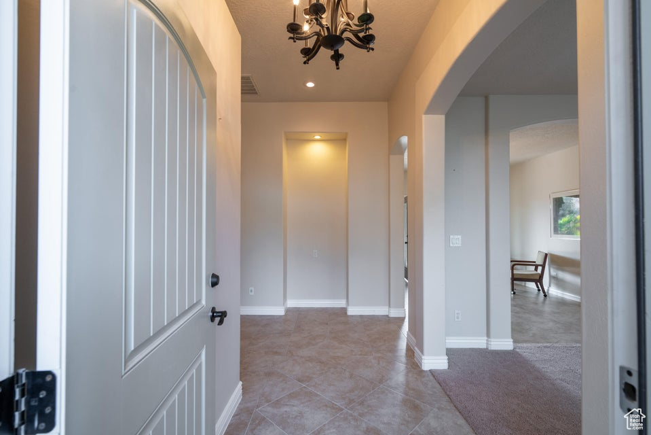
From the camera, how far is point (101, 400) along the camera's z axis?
21.4 inches

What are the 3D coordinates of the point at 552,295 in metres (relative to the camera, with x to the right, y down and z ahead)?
(4.55, 1.56, 5.72)

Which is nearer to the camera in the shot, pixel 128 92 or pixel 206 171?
pixel 128 92

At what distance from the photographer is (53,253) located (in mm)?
450

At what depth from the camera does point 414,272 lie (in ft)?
9.84

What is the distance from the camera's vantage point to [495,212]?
3.11m

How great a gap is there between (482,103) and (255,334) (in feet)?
12.4

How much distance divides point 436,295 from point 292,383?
1.47 meters

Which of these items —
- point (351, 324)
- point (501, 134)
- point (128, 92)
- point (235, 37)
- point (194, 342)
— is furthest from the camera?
point (351, 324)

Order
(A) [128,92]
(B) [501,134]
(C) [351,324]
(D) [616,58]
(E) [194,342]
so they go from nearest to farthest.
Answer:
(D) [616,58] < (A) [128,92] < (E) [194,342] < (B) [501,134] < (C) [351,324]

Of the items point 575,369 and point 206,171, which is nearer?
point 206,171

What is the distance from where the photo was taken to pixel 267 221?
422 centimetres

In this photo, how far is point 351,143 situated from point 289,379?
313 cm

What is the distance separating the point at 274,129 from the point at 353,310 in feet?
9.50

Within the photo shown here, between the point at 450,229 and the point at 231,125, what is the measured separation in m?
2.52

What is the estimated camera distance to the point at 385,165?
4.20 m

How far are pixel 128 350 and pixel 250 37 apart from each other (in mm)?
2846

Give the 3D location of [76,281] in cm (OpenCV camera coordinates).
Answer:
(-42, 11, 48)

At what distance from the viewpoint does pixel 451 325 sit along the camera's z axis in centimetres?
315

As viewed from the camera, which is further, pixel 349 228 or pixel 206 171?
pixel 349 228

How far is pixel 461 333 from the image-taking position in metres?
3.14

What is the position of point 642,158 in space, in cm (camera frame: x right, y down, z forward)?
(57, -11, 51)

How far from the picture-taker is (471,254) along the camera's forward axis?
3.18m
